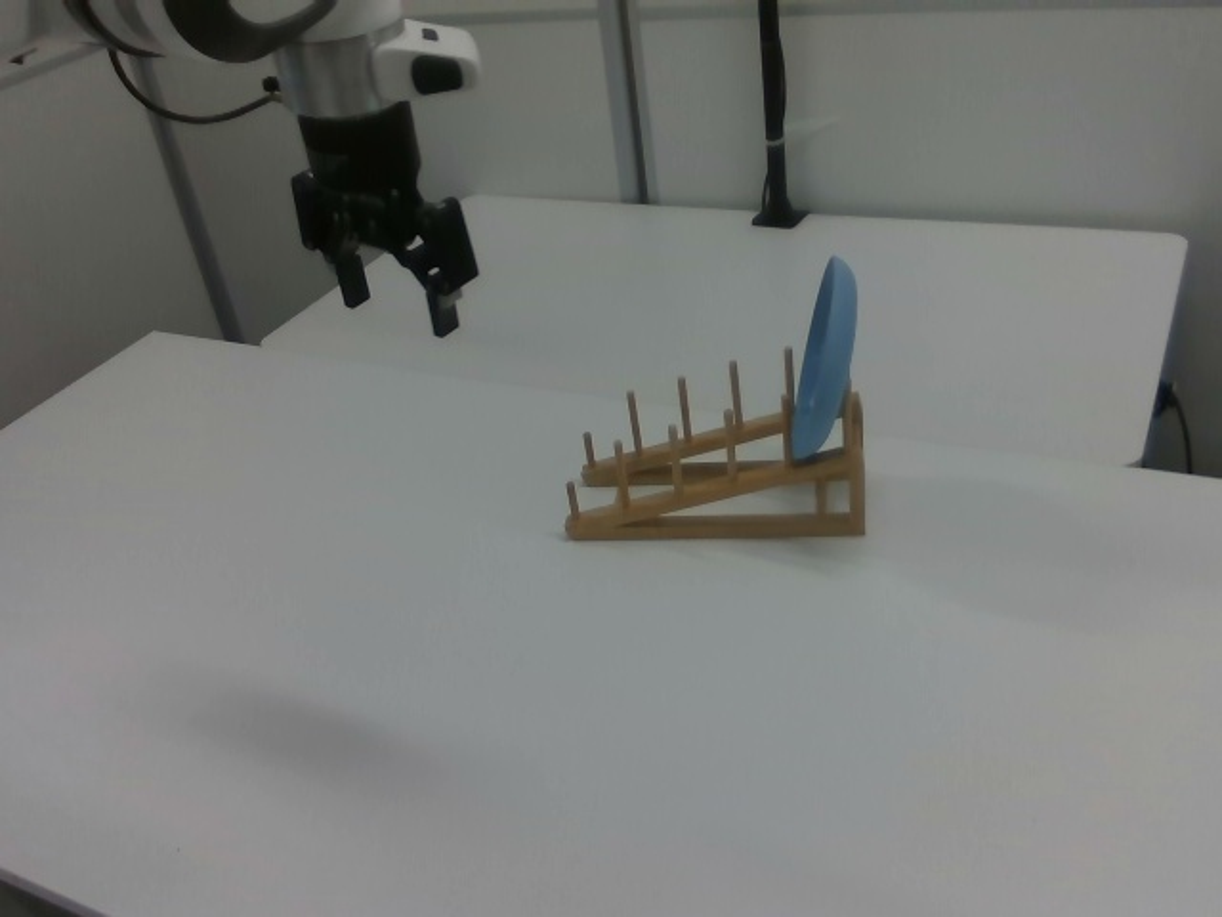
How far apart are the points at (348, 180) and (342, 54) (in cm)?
8.5
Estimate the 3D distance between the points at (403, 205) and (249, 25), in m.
0.176
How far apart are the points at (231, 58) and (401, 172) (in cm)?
15.1
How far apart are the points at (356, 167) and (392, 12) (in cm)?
9.9
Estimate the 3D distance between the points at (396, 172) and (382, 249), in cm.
6.7
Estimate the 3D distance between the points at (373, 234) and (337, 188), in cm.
4.4
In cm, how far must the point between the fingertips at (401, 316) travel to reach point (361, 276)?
4.8
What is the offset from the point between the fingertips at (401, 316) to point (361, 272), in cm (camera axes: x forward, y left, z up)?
1.3, 3.3, 3.5
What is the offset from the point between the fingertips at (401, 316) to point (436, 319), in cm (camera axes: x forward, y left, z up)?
-4.0, -3.2, -0.8
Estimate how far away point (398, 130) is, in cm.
76.4
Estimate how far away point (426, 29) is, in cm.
75.9
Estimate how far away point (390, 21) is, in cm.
72.7
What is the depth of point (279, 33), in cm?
65.4
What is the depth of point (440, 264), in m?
0.793
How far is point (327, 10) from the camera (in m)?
0.687
